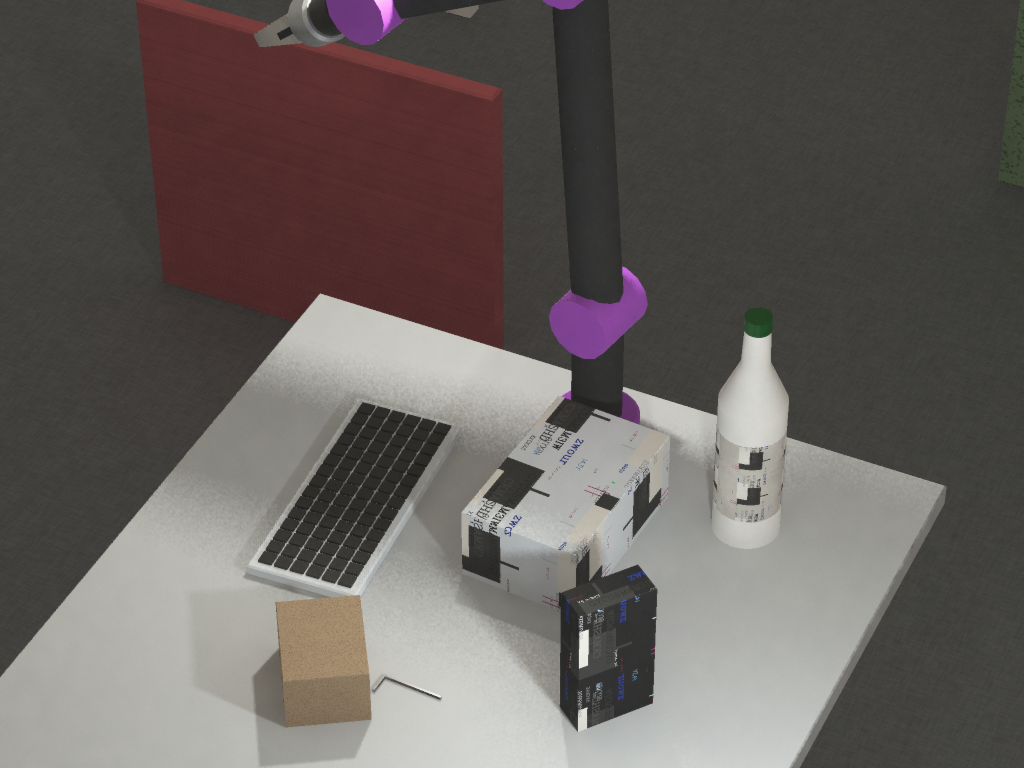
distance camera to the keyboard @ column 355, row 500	3.4 meters
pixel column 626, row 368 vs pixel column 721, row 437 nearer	Pixel column 721, row 437
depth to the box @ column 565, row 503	3.3 meters
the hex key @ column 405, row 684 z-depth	3.2 meters
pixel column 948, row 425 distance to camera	4.9 meters
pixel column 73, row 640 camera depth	3.3 meters
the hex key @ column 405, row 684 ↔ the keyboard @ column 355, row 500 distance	0.3 meters
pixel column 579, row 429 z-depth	3.4 meters
